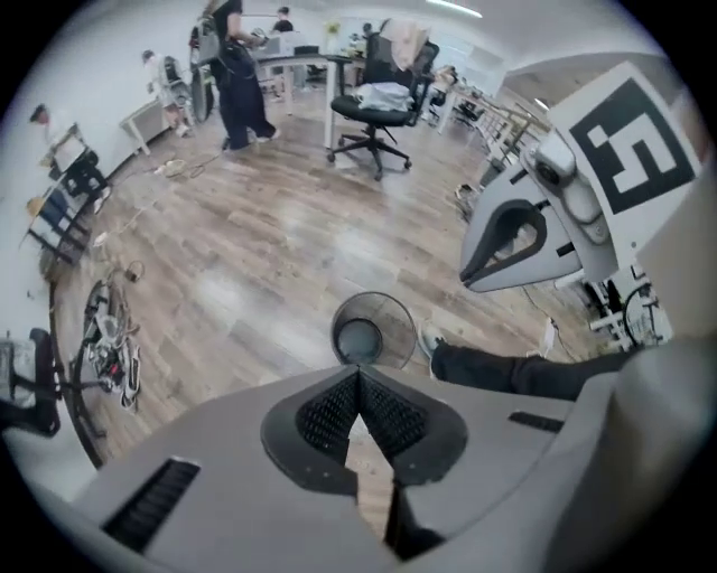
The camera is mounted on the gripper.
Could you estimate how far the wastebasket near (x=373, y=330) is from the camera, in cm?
69.2 cm.
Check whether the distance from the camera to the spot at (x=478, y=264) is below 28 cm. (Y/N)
Y.
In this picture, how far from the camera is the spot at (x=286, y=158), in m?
1.125 m.
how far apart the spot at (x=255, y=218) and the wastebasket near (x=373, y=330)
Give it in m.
0.875 m.
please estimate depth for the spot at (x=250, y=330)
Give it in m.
0.622 m.
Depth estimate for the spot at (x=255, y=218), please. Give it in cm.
84.9 cm.
